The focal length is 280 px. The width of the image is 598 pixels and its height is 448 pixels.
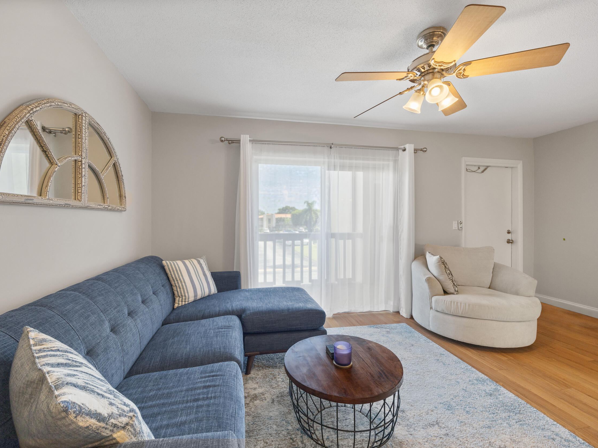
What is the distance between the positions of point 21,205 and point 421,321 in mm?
3422

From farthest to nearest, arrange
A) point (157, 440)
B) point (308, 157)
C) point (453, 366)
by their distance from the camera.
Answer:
point (308, 157), point (453, 366), point (157, 440)

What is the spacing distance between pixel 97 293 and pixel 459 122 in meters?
4.09

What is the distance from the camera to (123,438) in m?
0.70

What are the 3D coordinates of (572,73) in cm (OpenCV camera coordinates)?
(223, -123, 237)

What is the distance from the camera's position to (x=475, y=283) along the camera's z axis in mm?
3384

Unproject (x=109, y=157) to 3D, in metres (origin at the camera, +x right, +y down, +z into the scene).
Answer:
(-1.39, -0.49, 2.03)

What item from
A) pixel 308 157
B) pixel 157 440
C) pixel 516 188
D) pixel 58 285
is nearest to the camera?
pixel 157 440

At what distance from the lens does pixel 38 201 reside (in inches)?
49.4

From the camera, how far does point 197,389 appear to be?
48.3 inches

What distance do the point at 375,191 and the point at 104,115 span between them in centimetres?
290

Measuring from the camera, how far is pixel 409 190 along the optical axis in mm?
3599

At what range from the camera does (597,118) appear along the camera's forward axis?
3.47 m

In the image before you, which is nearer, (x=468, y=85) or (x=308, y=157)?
(x=468, y=85)

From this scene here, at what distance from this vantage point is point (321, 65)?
225cm

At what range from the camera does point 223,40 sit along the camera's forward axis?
1.92 meters

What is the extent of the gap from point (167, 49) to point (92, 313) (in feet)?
5.97

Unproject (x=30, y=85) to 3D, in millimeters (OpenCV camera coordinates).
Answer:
(-1227, -635, 1256)

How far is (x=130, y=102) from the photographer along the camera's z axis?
2.51m

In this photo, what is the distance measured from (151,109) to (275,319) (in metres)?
2.64

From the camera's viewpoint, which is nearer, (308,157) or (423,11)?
(423,11)

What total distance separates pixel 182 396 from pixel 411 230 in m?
3.15

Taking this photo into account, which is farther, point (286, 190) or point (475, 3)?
point (286, 190)
